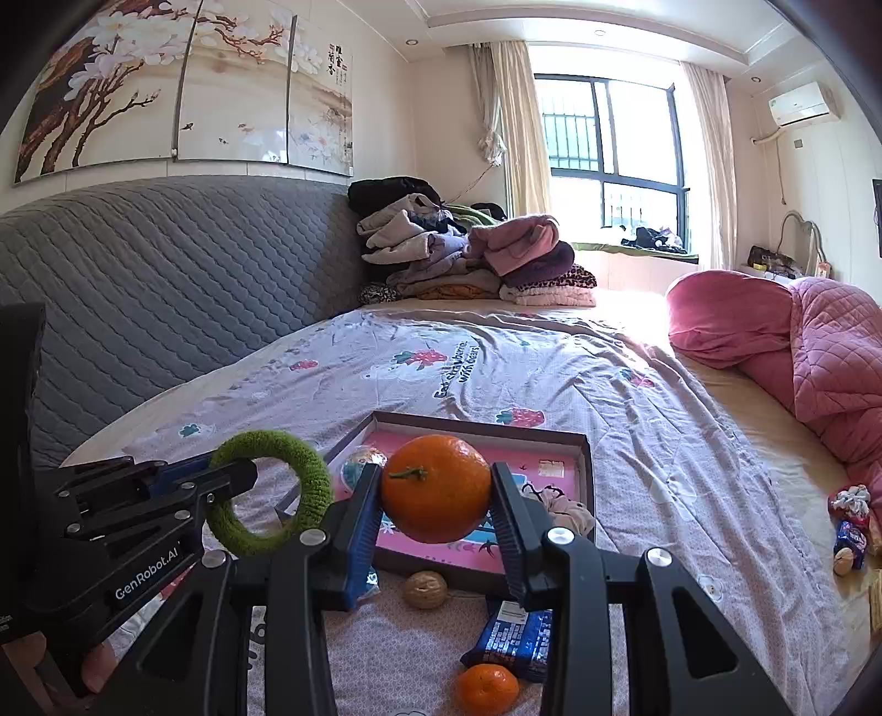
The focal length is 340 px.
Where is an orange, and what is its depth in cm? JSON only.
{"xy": [436, 488], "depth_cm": 10.1}
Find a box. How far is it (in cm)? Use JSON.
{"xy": [585, 468], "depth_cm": 35.8}
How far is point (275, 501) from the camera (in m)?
0.346
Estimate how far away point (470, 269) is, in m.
1.341
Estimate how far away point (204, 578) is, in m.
0.055
